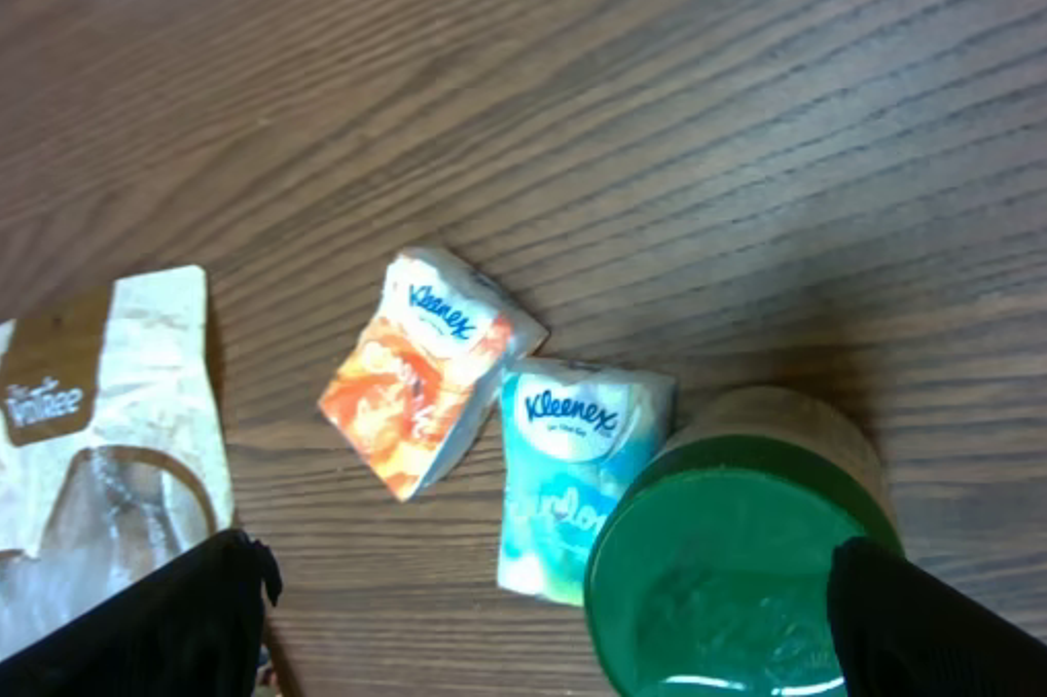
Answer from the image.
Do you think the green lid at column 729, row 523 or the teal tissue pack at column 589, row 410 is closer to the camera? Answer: the green lid
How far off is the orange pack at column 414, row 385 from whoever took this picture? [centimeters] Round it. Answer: 22 centimeters
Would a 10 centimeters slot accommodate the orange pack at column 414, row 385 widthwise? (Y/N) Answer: Y
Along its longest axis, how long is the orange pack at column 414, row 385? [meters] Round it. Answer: 0.08 meters
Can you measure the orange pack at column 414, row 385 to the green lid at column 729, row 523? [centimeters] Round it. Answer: 12 centimeters
